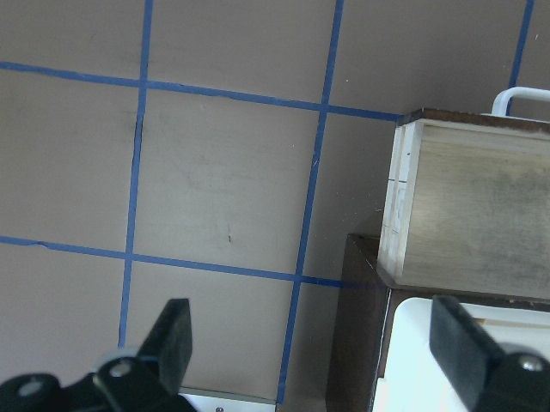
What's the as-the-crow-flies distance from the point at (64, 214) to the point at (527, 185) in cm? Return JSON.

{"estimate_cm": 57.5}

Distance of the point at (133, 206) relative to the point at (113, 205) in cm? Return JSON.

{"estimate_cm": 2.7}

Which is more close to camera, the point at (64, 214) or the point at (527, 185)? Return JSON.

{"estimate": "point at (527, 185)"}

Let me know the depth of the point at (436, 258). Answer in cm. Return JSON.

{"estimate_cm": 42.7}

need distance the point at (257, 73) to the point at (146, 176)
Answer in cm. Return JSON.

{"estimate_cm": 20.3}

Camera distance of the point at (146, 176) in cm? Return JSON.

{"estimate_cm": 54.5}

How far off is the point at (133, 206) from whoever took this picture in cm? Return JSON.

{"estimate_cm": 55.1}

